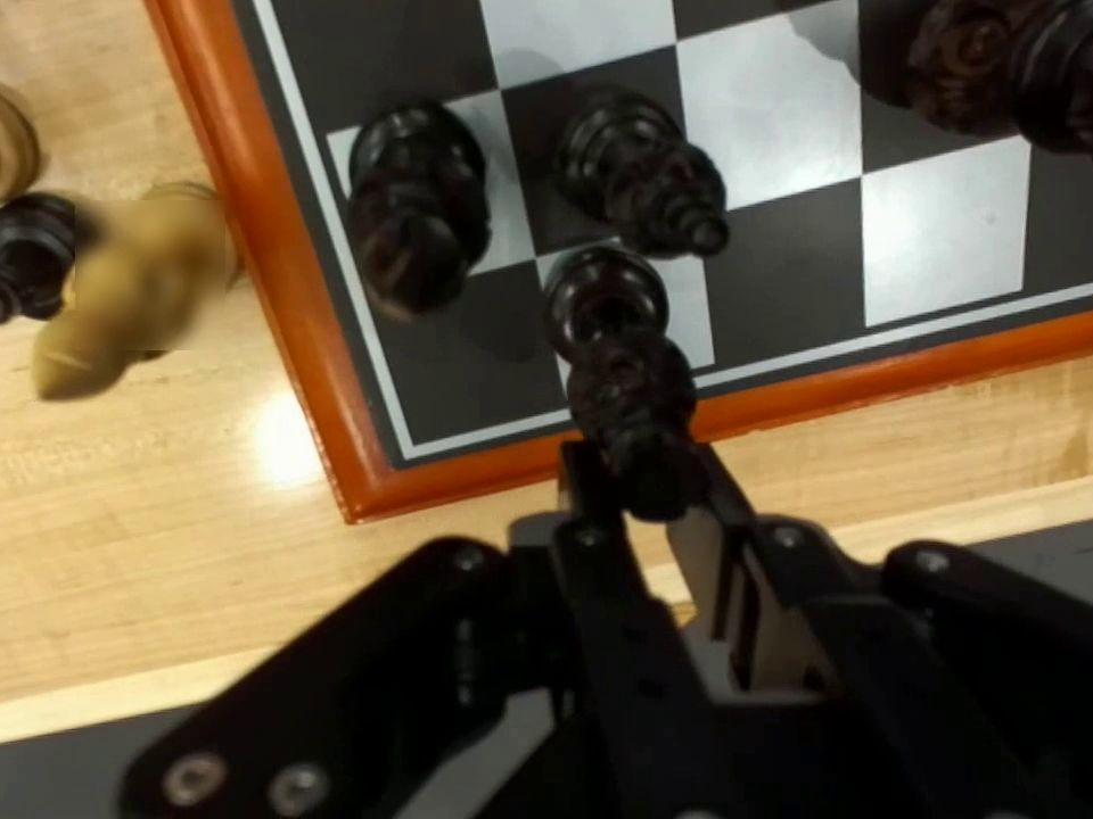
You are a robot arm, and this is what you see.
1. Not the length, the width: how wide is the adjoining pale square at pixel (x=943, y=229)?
roughly 3.9cm
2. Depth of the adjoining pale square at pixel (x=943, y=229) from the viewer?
roughly 20.4cm
